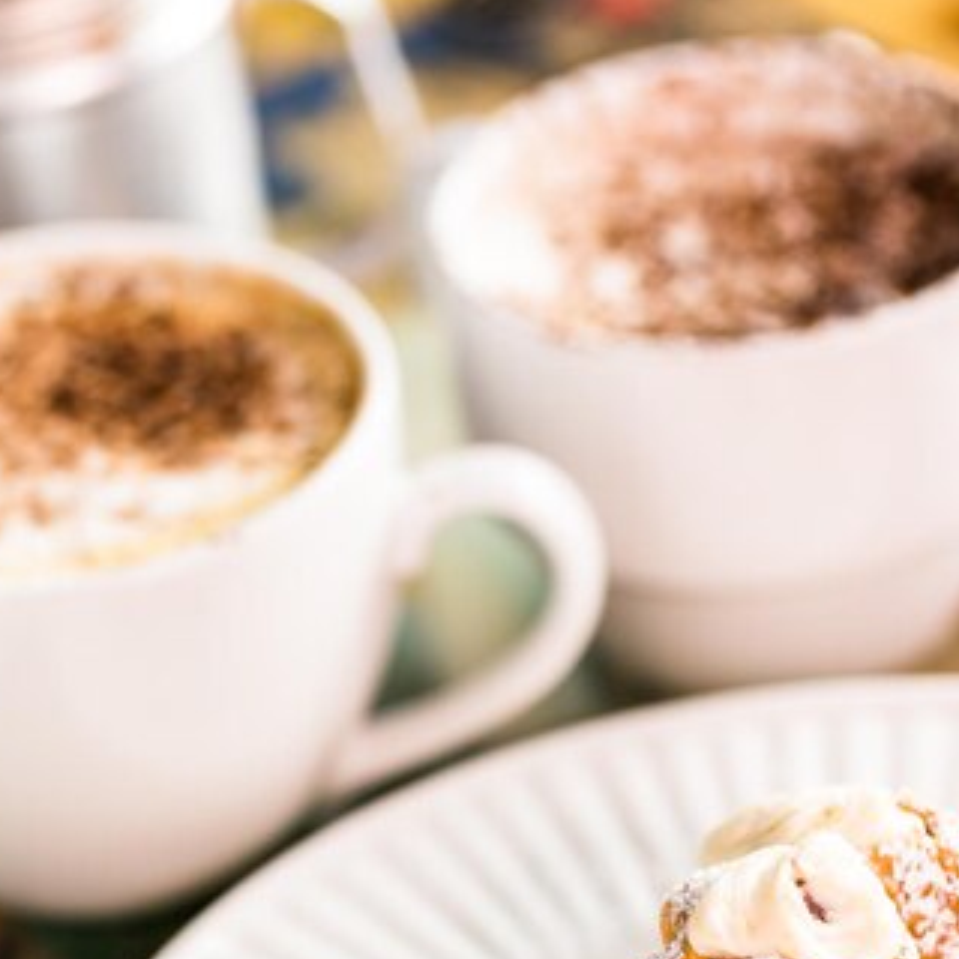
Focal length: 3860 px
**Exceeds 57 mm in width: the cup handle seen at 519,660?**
Nope

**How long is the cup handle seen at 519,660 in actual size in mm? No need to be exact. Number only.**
51

